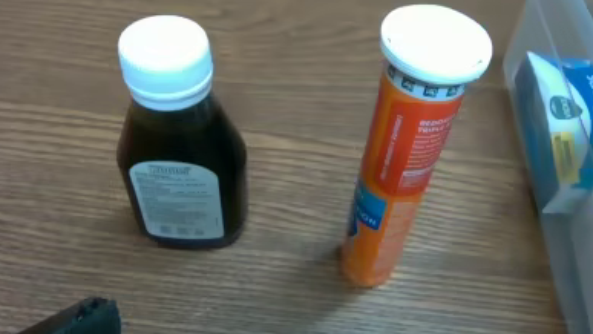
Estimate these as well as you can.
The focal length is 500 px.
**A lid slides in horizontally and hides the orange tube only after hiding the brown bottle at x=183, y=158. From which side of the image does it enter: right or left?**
Left.

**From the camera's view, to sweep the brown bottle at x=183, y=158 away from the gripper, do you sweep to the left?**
Yes.

